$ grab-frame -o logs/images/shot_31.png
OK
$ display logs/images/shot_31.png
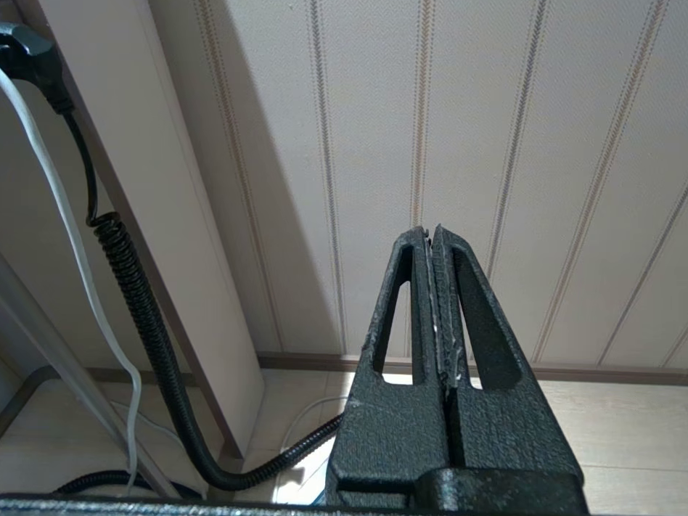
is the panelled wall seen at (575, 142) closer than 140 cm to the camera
Yes

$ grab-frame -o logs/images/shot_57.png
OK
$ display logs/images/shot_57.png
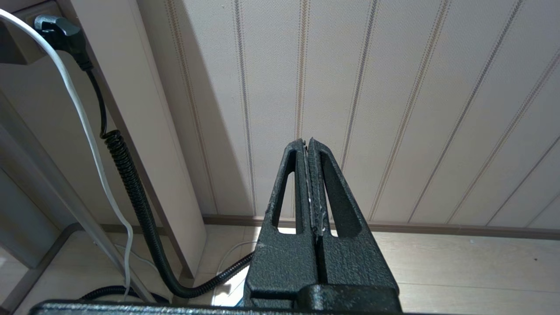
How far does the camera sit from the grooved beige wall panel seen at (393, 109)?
62.5 cm

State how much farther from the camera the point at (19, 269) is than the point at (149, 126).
28.9 cm

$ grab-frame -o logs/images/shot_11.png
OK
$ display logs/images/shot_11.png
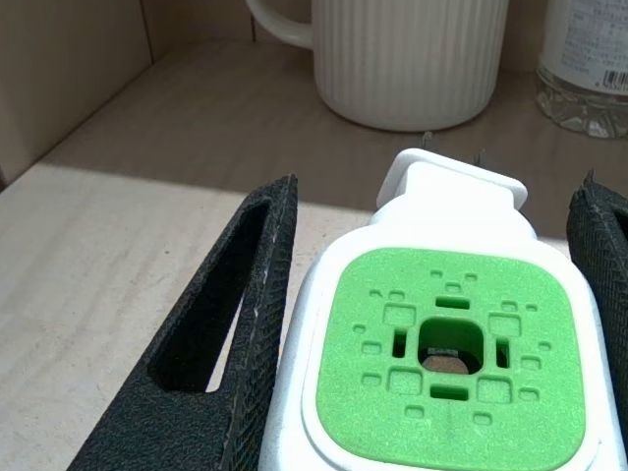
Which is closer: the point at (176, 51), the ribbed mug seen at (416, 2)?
The ribbed mug seen at (416, 2)

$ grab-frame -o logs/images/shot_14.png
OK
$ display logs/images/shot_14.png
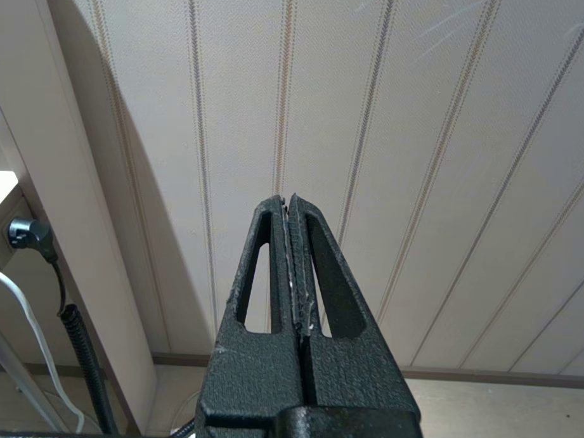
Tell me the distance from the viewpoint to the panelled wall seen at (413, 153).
64.9 cm

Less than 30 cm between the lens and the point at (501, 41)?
No

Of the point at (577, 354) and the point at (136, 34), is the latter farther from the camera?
No

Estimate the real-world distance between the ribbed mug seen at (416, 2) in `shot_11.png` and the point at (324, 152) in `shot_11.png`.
7.7 cm

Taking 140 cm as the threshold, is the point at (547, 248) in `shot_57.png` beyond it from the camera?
No

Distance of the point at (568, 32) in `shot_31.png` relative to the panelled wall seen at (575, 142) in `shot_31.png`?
13.7 cm

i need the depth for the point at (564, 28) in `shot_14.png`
53.5 cm

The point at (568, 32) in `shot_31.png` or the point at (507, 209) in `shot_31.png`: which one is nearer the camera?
The point at (568, 32) in `shot_31.png`

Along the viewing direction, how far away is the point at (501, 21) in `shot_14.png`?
52.6 cm

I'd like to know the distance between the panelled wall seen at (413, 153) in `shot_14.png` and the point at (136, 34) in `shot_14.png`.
43.3 cm

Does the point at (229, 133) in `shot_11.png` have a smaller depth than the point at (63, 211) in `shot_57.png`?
Yes

